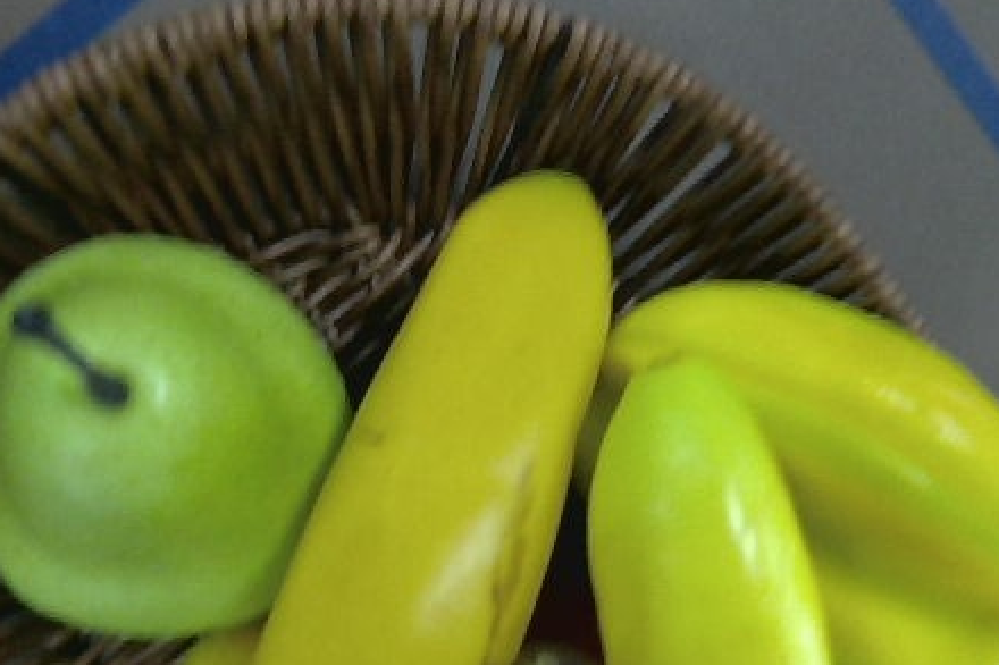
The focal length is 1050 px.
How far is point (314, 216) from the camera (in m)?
0.221
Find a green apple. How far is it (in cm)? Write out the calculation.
Pixel: (173, 529)
Endpoints: (53, 615), (210, 248)
Apparent span = sqrt((210 - 53)^2 + (615 - 248)^2) = 399 px
Actual span ≈ 6.8 cm
Distance = focal length * actual span / apparent span = 1050 * 6.8 / 399 = 17.9 cm
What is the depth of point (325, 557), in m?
0.151
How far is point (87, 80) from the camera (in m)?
0.187
